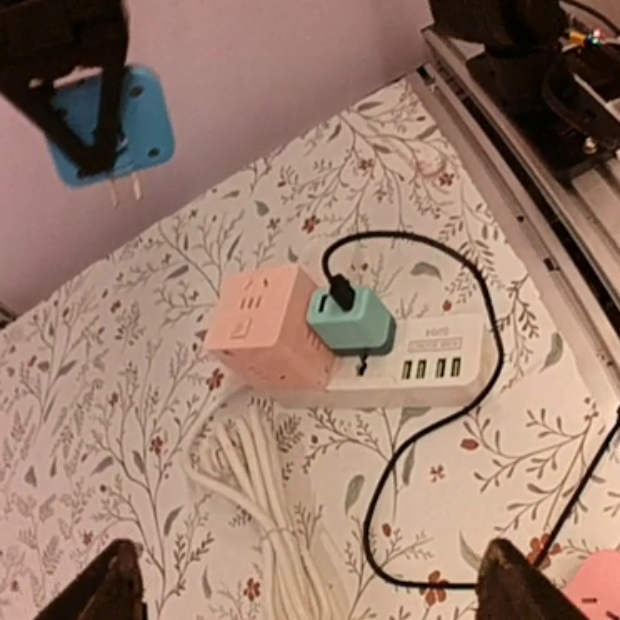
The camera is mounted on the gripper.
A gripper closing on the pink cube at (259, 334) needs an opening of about 6.5 cm.
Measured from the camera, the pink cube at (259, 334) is 33.1 cm away.
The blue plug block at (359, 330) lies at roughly 33.1 cm from the camera.
